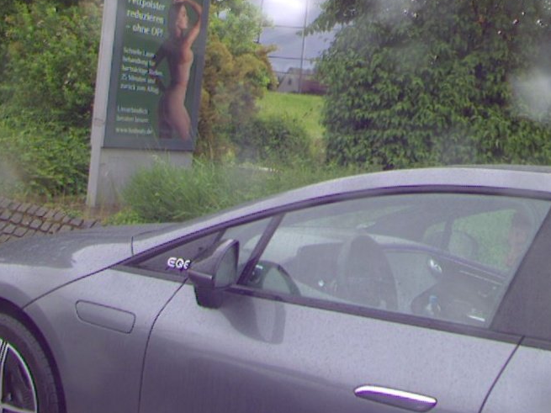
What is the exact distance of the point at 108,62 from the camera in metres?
8.15

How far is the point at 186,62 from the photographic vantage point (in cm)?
902

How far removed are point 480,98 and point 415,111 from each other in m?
0.58

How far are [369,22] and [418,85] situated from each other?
1535 mm

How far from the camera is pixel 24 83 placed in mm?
9968

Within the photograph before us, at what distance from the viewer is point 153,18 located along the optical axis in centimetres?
852

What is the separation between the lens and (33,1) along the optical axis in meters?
11.5

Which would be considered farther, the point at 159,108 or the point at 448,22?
the point at 159,108

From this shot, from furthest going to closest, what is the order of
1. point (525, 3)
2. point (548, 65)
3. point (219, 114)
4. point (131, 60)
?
point (219, 114) > point (131, 60) > point (548, 65) > point (525, 3)

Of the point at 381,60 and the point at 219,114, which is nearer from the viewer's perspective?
the point at 381,60

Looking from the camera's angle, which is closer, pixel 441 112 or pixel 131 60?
pixel 441 112

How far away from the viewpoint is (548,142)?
7502 millimetres

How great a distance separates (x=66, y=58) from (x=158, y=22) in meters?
1.71

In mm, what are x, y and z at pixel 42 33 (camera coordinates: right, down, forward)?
(-2831, -2044, 10163)

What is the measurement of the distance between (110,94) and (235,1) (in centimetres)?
1615

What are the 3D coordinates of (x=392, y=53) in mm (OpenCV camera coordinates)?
(1055, -1331, 7334)

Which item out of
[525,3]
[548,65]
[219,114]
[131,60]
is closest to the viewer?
[525,3]

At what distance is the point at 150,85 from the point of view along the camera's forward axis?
859cm

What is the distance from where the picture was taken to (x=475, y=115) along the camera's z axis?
744cm

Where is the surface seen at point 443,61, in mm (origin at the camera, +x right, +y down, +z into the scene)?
(1513, -1249, 7294)

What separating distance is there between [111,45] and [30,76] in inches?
91.0

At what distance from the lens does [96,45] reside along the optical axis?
9.89 metres

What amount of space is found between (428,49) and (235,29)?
14.8 metres
